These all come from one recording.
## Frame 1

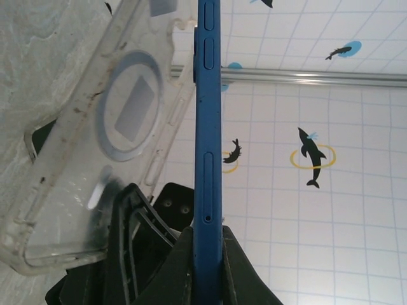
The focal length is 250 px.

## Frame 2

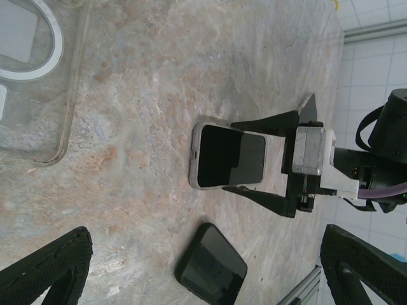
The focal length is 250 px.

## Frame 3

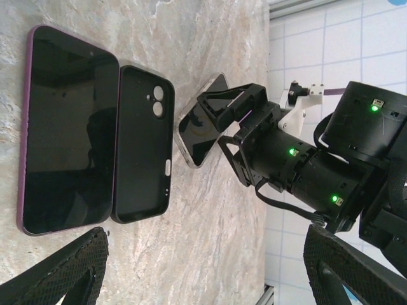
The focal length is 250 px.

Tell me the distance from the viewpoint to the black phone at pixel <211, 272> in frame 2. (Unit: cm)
30.5 centimetres.
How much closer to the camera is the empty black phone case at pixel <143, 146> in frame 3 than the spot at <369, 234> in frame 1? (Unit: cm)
44.5 centimetres.
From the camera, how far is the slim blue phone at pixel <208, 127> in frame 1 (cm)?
8.2 centimetres.
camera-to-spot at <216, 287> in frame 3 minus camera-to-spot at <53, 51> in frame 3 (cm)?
22.2 centimetres.
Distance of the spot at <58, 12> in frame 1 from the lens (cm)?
40.4 centimetres.
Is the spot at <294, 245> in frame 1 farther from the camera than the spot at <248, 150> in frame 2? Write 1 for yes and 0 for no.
1
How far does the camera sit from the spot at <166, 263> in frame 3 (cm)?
29.5 centimetres.
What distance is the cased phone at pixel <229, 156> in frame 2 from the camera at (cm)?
30.7 centimetres.
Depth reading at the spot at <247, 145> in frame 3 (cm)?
26.3 centimetres.
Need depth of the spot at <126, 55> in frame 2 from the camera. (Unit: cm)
20.0 centimetres.
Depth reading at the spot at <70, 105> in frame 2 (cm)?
17.1 centimetres.
